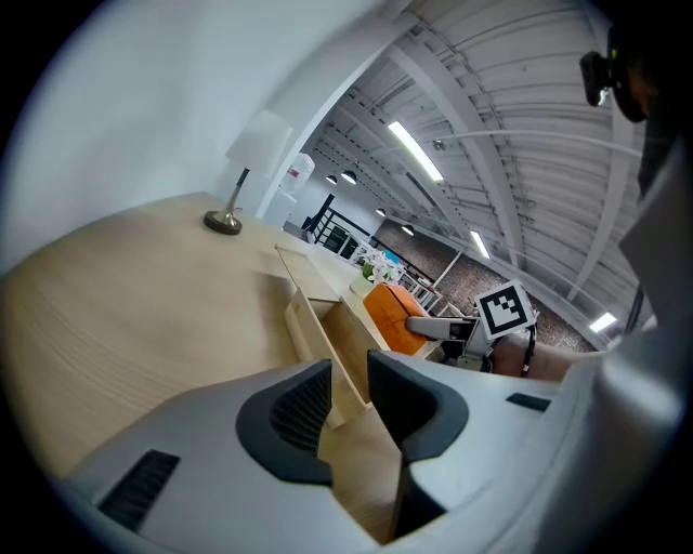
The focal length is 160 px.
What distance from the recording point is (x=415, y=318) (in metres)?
0.258

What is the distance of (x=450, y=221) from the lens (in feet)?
12.305

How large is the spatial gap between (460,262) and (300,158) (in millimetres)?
4770

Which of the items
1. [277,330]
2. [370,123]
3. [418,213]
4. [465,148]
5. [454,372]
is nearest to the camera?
[454,372]

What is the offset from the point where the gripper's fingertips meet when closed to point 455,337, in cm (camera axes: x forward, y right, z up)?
(10.1, 15.3, -4.0)

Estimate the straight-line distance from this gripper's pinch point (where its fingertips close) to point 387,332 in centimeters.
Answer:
19.9

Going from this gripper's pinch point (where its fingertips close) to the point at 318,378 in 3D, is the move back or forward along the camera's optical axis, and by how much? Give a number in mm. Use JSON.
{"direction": "back", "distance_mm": 21}

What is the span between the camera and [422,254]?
480.5 centimetres

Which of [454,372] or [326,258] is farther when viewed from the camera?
[326,258]

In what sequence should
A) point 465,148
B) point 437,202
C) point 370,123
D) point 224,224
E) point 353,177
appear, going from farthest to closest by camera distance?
1. point 353,177
2. point 437,202
3. point 370,123
4. point 465,148
5. point 224,224

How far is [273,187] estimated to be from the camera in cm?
111.4

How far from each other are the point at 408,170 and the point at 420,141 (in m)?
0.794

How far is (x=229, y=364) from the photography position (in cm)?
17.8

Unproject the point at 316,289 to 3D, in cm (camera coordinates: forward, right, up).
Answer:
(35.3, -6.9, -3.2)

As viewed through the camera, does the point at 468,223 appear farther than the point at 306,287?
Yes

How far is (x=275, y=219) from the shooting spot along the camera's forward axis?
62.73 inches

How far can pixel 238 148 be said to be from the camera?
1.072ft

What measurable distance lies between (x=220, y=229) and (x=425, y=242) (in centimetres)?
534.1

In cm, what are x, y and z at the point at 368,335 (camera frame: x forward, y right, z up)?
(30.0, 4.0, -11.7)

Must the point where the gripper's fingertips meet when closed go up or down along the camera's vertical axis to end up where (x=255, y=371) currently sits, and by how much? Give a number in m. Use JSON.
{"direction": "down", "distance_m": 0.085}

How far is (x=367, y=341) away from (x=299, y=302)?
0.148 m

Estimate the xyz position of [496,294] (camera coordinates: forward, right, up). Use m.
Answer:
(0.173, 0.199, -0.027)

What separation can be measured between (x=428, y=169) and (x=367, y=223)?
10.558ft

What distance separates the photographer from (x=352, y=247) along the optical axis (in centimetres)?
376.2

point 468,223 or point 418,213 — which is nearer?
point 468,223

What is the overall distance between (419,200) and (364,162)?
1960mm

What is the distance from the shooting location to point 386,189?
4.758m
